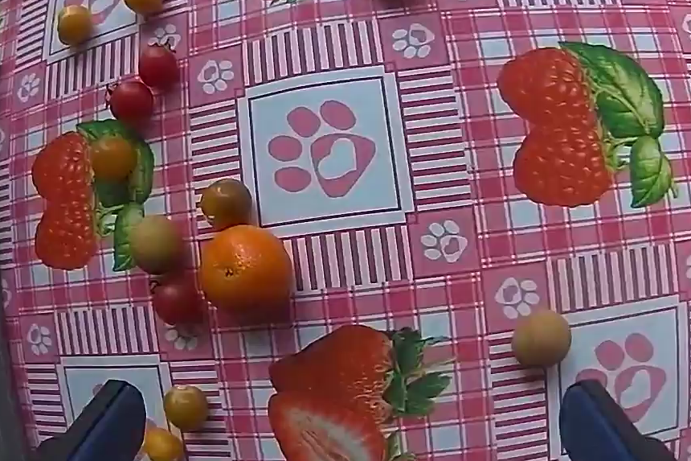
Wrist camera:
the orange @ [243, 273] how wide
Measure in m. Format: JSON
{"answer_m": 0.038}
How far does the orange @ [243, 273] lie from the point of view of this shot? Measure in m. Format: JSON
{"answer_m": 0.191}
